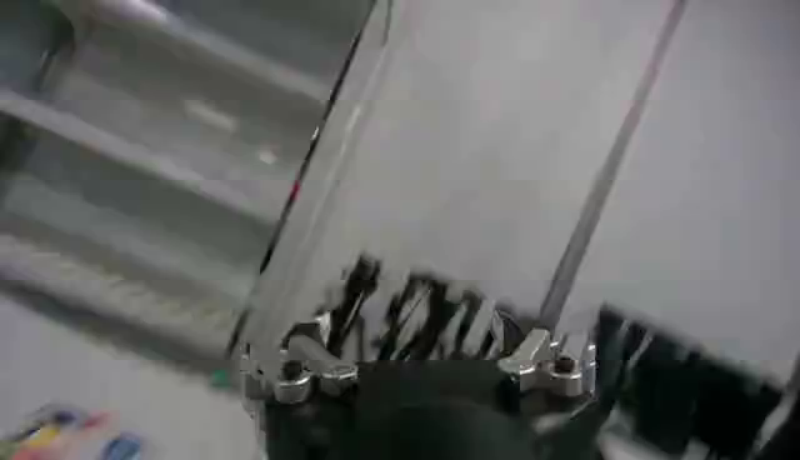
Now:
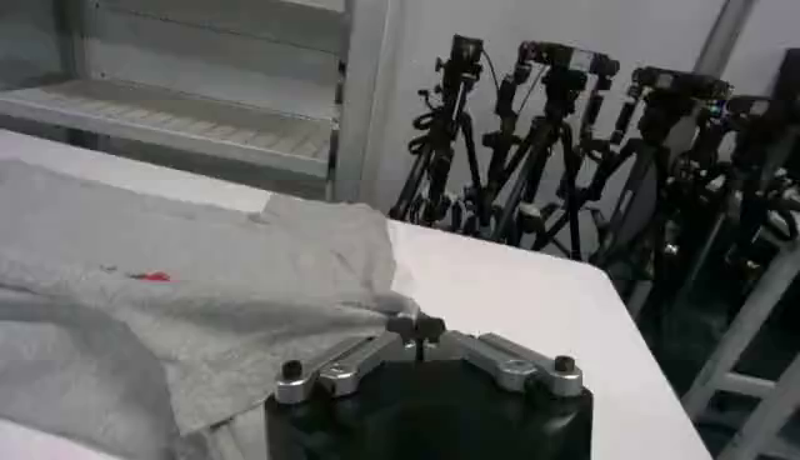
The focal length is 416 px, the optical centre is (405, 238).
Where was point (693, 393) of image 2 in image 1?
out of view
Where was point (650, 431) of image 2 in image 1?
out of view
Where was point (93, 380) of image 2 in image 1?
out of view
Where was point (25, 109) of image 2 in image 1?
out of view
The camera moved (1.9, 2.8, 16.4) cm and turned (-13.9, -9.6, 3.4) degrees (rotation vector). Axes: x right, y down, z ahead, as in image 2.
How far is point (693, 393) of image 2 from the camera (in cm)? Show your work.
Match in image 1: out of view, so can't triangulate
Depth ≈ 125.8 cm
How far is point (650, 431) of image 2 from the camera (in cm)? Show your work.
Match in image 1: out of view, so can't triangulate
Depth ≈ 35.8 cm
